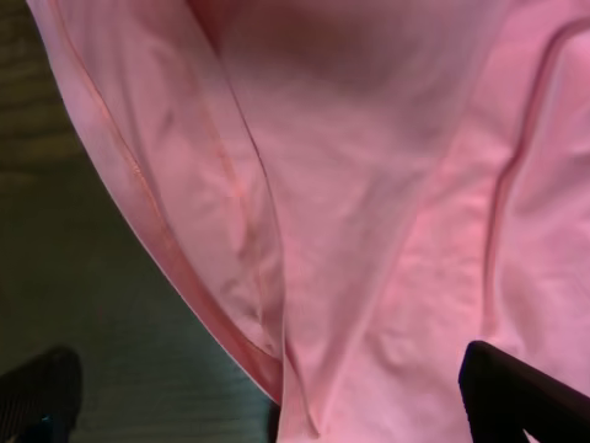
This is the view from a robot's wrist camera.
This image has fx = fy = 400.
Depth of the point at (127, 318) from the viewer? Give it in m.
0.222
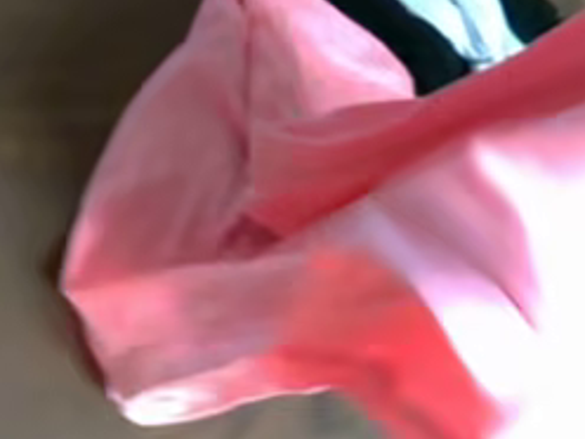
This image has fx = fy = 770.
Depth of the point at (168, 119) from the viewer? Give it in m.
0.468
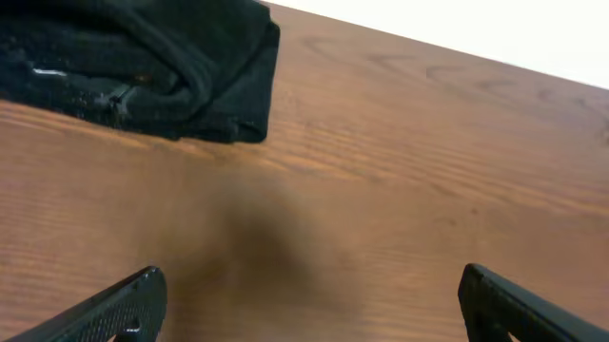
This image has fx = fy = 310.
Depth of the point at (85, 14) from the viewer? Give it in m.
0.277
